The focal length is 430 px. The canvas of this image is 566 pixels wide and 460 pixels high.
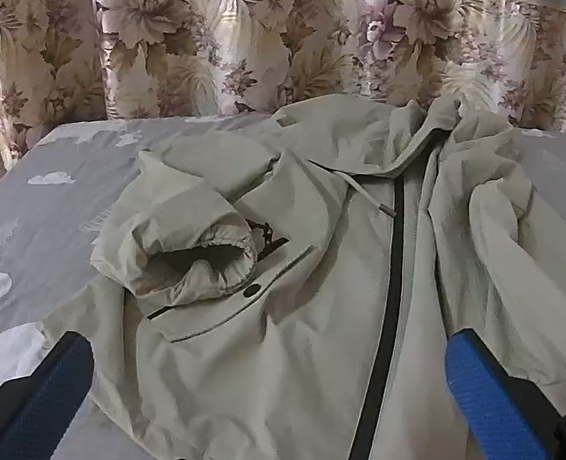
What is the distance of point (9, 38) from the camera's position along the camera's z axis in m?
0.55

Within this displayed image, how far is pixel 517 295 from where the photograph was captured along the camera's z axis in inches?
11.17

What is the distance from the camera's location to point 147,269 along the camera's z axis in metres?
0.32

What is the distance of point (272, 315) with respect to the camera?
1.037ft

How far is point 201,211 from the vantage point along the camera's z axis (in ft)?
1.13

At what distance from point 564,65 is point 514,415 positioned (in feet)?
2.88

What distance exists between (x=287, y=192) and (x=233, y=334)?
17.6 cm

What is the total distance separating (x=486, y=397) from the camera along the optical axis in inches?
3.54

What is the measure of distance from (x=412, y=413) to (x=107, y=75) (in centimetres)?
67.6

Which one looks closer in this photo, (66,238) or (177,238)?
(177,238)

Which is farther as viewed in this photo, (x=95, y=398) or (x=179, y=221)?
(x=179, y=221)

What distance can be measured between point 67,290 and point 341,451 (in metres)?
0.27

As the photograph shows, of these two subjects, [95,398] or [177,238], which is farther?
[177,238]

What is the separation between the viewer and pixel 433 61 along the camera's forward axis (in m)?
0.75

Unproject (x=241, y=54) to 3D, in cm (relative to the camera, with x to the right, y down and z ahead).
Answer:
(-6.4, -28.0, 64.5)

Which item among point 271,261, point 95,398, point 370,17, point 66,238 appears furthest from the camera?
point 370,17

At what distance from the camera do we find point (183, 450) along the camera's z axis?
0.24 m

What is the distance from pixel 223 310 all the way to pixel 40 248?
22.7 centimetres

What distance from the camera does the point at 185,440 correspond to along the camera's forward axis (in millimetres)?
241

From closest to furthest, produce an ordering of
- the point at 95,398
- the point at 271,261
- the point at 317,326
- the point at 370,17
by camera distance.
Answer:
the point at 95,398 → the point at 317,326 → the point at 271,261 → the point at 370,17

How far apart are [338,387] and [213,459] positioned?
0.10 m

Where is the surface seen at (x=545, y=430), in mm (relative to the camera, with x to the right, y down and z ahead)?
(53, 40, 68)

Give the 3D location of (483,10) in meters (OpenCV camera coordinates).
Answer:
(0.365, -0.388, 0.643)
